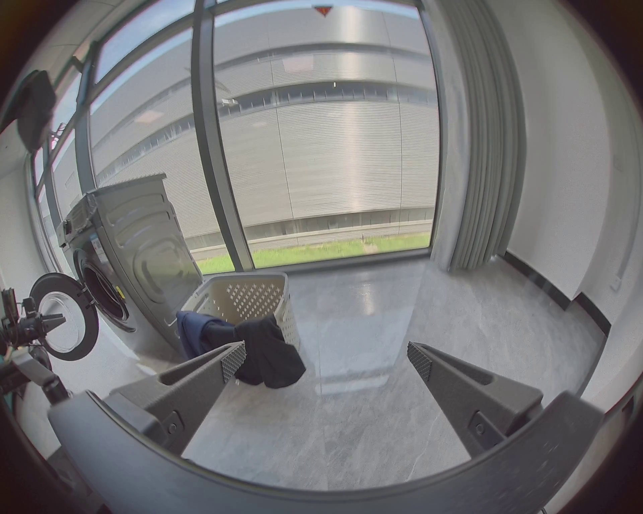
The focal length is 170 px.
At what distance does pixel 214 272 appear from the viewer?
1259 mm

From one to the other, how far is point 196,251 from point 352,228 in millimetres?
1197

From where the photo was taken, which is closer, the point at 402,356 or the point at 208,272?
the point at 402,356

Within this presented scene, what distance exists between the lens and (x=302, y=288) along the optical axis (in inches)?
43.64

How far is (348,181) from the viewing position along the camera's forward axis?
1043 millimetres

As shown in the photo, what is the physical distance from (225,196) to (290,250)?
1.891 feet

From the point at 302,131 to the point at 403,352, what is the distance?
1252mm

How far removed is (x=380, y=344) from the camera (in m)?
0.69

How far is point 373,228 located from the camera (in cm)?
122.0

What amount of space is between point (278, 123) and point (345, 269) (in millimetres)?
1050

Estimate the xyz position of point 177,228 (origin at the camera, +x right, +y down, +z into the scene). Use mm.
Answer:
(-695, -137, 681)

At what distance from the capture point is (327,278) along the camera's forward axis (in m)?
1.18

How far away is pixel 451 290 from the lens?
2.955 ft

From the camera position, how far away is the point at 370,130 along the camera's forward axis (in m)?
0.89

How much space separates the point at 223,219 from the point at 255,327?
0.78 meters

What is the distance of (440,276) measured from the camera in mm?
1027

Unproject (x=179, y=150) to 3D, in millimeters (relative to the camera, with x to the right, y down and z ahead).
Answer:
(-923, -688, 807)

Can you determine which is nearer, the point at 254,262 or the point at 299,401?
the point at 299,401

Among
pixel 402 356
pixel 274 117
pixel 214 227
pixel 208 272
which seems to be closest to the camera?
pixel 402 356

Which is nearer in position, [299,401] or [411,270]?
[299,401]

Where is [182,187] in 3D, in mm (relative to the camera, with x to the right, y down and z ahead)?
(-941, -466, 929)

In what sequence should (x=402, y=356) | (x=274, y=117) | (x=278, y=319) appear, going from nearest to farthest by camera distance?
(x=278, y=319), (x=402, y=356), (x=274, y=117)

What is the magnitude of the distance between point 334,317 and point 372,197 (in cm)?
79.5
